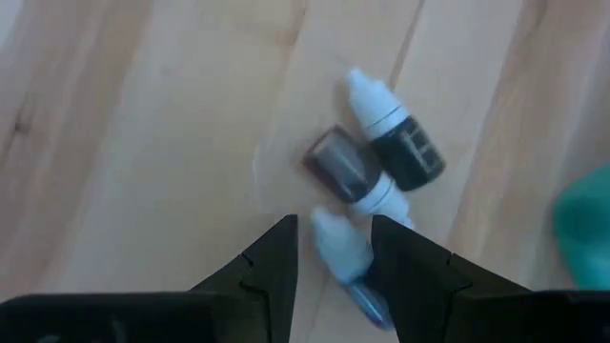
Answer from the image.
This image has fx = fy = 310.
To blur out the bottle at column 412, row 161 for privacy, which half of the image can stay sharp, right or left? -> left
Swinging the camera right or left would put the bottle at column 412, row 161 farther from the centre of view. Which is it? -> left
